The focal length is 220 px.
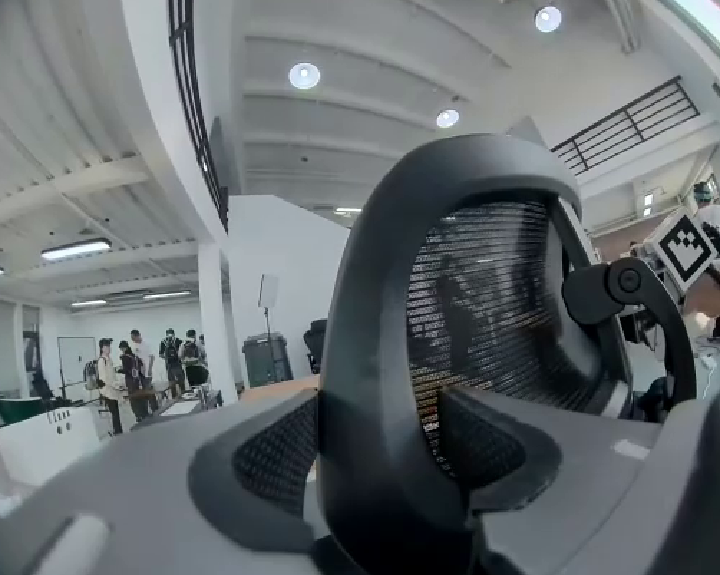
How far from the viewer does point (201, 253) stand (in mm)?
2439

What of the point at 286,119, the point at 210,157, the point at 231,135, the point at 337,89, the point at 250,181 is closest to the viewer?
the point at 210,157

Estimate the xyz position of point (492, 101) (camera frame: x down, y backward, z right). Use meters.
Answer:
(-4.710, -3.807, 3.203)

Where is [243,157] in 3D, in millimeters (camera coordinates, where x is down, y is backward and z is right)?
(-3277, -4713, -3007)

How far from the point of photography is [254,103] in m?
3.758

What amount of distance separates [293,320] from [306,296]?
461 millimetres

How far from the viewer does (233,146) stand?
3490mm

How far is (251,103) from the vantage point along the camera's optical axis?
374.3cm

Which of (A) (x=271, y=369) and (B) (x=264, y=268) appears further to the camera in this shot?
(B) (x=264, y=268)

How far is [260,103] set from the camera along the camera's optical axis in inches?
149.72

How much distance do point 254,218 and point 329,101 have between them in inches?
131.54

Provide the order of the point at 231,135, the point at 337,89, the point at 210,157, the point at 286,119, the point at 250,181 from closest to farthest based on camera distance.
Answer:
the point at 210,157
the point at 231,135
the point at 337,89
the point at 286,119
the point at 250,181

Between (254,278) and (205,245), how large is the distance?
3.438ft

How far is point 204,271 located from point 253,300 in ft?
3.402

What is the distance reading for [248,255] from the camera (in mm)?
3441

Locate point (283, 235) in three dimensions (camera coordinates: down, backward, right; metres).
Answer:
(-0.900, -3.673, -1.350)

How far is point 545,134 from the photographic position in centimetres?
307.1

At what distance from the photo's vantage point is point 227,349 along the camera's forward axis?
2.427 m

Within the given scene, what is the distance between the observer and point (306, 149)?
548.2 centimetres

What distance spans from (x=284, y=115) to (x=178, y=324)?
5.509 m

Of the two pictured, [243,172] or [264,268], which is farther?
[243,172]

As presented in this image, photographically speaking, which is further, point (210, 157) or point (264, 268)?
point (264, 268)

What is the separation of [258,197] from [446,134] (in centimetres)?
563.6
